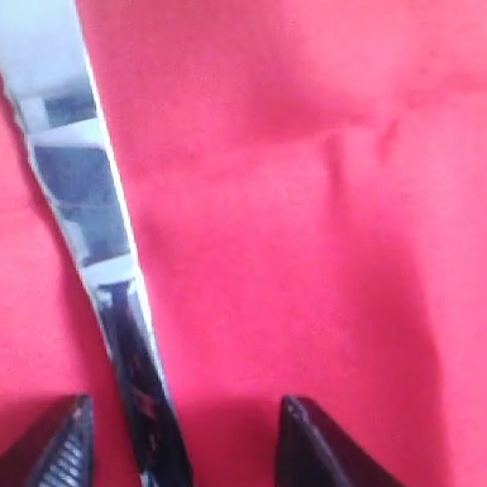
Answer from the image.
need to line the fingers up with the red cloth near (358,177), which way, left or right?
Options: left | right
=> right
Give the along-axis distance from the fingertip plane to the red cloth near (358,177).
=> 2.0 centimeters.
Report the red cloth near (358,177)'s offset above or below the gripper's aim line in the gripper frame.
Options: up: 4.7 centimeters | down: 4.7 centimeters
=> up: 4.7 centimeters
